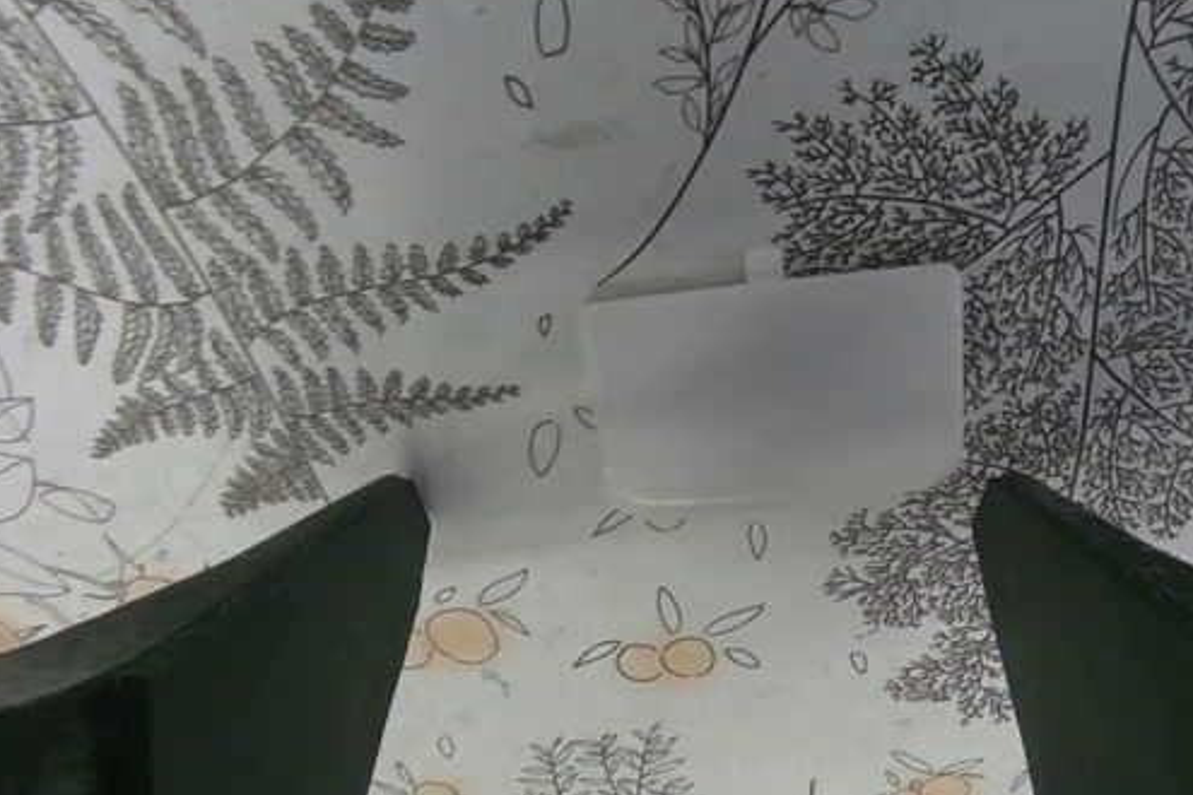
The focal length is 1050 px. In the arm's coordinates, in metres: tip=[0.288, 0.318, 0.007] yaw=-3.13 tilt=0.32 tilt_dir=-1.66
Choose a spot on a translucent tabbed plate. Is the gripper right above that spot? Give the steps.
Translucent tabbed plate: pixel (770, 389)
Spot straight below the gripper: (698, 491)
Offset right in the picture ≈ 0.009 m
Offset up in the picture ≈ 0.018 m
Picture right, in the arm's axes = (cos(yaw), sin(yaw)) = (cos(-3.13), sin(-3.13)) = (-1.000, -0.012)
Picture up, in the arm's axes = (-sin(yaw), cos(yaw)) = (0.012, -1.000)
Move = offset right · picture right + offset up · picture up = 0.009 · (-1.000, -0.012) + 0.018 · (0.012, -1.000) = (-0.009, -0.018) m
Target = tip + move = (0.288, 0.318) + (-0.009, -0.018) = (0.279, 0.300) m
Distance to move = √((-0.009)² + (-0.018)²) = 0.02012 m
Lined up (within 0.02 m)? 0.02012 ≥ 0.02, so no
